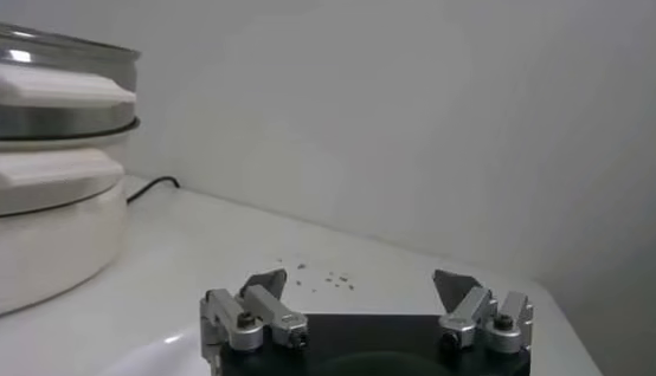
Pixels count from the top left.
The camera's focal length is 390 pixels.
depth of the crumbs at [342, 279]	48.4 cm.
the steamer at [30, 179] camera range	27.0 cm.
depth order the surface at [146, 11] vs the surface at [317, 371] - farther	The surface at [146, 11].
the surface at [258, 215] observed depth	63.7 cm.
sensor-to-surface at [284, 206] distance	65.9 cm.
camera range to the surface at [240, 186]	67.1 cm.
the surface at [596, 84] distance from lens	50.4 cm.
